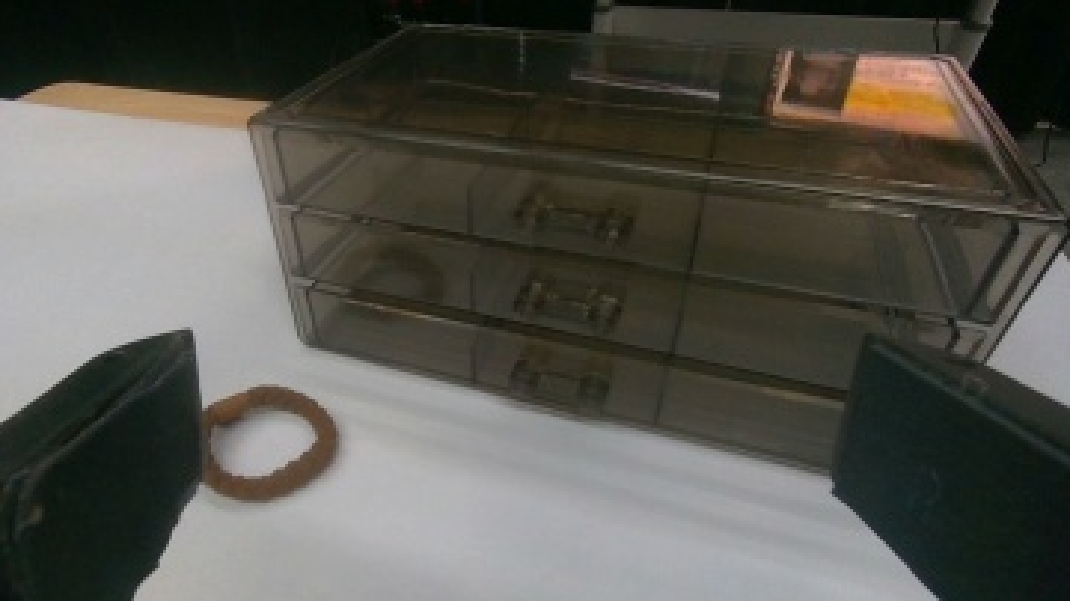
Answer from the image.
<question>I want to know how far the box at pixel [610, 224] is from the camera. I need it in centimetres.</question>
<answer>About 18.9 cm from the camera.</answer>
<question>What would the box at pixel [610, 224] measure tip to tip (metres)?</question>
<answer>0.233 m.</answer>
